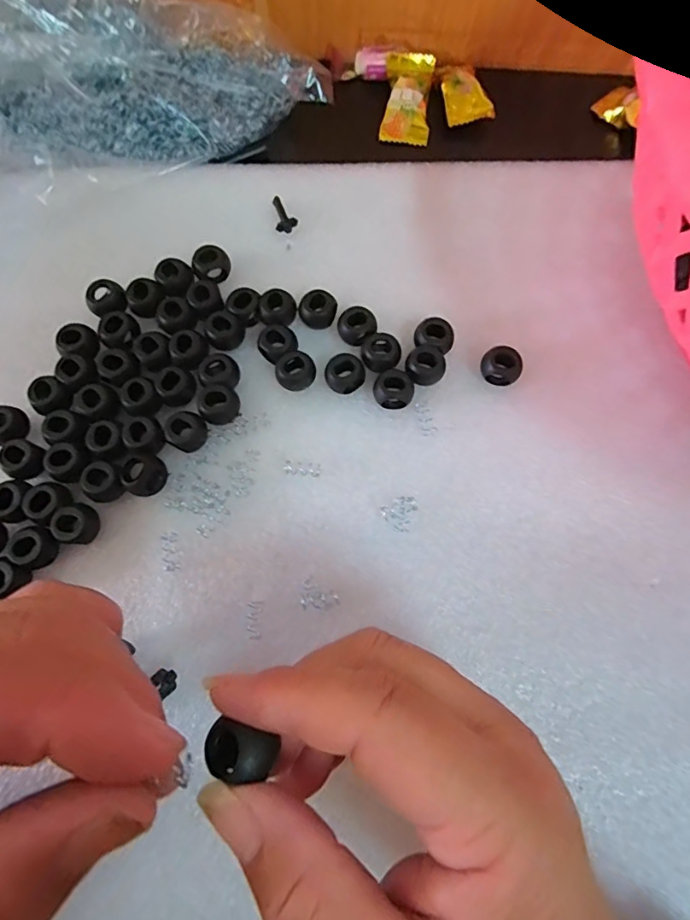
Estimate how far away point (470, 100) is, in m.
0.275
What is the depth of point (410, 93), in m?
0.276
